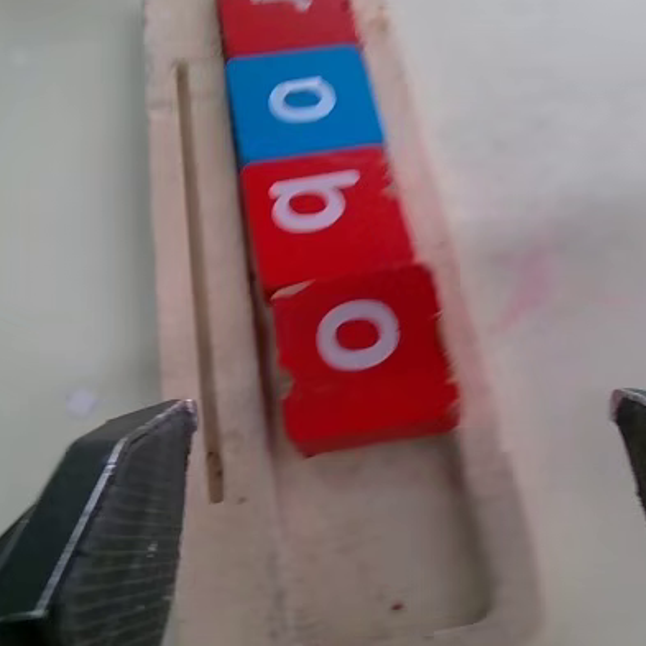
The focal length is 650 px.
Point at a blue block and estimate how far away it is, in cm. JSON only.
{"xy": [298, 101], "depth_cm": 14.4}
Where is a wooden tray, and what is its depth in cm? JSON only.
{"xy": [352, 566], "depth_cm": 11.4}
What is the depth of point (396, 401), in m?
0.113
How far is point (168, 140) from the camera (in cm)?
15.1
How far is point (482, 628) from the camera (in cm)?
10.9
